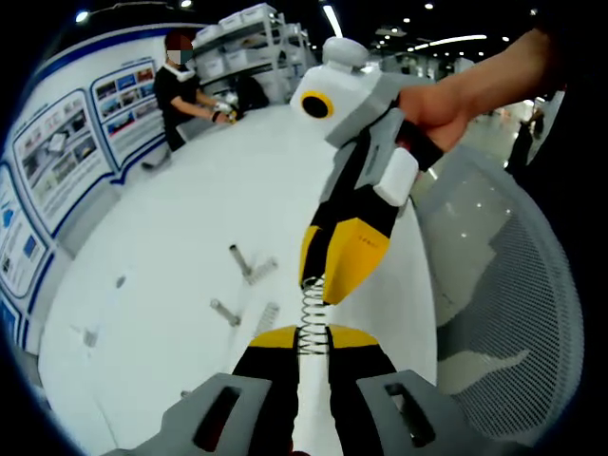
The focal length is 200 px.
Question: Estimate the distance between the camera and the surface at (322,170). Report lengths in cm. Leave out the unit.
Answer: 47.8

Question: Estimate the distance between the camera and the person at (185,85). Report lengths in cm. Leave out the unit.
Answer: 90.1

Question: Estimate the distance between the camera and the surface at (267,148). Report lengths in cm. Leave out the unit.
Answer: 65.0

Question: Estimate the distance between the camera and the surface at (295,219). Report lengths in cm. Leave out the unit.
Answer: 36.0

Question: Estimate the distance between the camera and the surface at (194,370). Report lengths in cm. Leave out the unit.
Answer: 18.3

